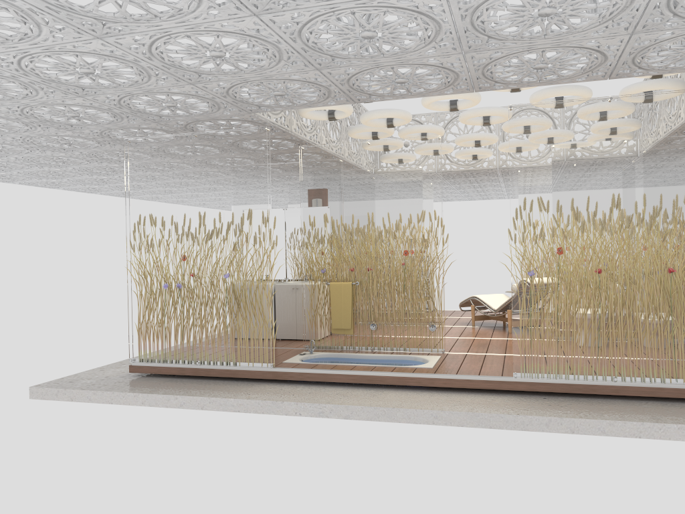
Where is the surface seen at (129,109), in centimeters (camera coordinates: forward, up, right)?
(626, 156, -225)

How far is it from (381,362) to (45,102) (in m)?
4.49

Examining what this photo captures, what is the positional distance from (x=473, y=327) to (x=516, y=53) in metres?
5.45

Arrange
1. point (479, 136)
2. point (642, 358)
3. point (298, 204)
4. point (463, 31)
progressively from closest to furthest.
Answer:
point (463, 31) → point (642, 358) → point (298, 204) → point (479, 136)

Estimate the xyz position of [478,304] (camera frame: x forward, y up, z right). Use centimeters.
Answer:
(1003, -80, 230)

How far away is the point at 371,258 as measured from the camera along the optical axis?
7.34 m

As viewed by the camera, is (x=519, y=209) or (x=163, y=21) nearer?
(x=163, y=21)

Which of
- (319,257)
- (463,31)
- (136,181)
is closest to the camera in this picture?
(463,31)

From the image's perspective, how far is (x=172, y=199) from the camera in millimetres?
6712

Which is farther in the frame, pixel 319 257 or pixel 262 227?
pixel 319 257

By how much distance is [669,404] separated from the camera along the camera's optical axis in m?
5.25

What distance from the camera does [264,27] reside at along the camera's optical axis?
4.06 meters

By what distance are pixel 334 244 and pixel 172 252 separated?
1984 mm

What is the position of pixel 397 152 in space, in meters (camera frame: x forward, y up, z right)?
(7.23, 1.28, 0.67)

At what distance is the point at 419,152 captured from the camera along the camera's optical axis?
7.15 m

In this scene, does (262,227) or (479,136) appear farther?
(479,136)

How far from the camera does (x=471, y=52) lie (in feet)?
15.3

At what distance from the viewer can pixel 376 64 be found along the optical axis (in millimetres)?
4924

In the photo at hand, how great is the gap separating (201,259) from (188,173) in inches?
38.2

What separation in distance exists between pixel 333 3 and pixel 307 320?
4.60 m

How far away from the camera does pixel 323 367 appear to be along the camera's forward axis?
642 cm

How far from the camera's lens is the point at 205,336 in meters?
6.62

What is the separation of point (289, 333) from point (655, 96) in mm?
5354
